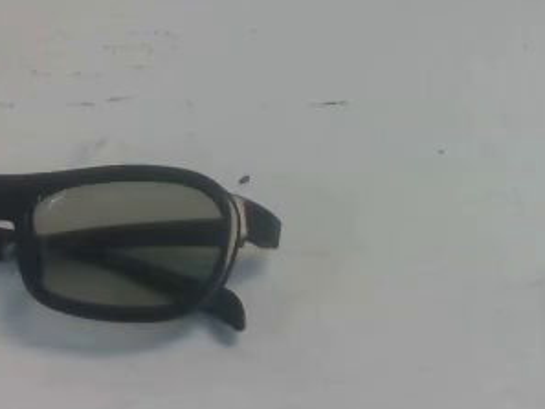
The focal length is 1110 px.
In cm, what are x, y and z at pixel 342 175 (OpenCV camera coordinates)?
(2.3, -1.0, 35.9)

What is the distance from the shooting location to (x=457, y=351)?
298 millimetres

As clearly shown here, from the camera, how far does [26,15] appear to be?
1.525 feet

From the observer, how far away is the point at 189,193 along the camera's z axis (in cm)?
33.2

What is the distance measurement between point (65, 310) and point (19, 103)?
11.8 centimetres

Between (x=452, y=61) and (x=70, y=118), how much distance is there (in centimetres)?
13.8

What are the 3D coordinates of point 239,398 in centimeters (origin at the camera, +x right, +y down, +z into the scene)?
(-0.9, 5.2, 30.1)

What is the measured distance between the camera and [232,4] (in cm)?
45.1

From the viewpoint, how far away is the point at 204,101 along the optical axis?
0.402 metres

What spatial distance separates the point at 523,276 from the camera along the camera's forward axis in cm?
31.4

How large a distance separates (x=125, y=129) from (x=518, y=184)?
0.139 metres

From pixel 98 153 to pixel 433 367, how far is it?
0.493 ft

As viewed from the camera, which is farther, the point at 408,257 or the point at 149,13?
the point at 149,13

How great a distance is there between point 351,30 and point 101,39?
0.326 ft

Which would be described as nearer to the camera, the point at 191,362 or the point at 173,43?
the point at 191,362

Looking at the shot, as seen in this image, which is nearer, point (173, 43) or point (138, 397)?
point (138, 397)

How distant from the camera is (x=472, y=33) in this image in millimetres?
406

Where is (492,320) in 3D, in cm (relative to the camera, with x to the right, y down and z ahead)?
(6.1, 3.2, 30.4)

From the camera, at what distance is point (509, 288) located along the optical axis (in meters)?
0.312

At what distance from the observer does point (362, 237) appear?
337 millimetres

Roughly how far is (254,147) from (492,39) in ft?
0.324
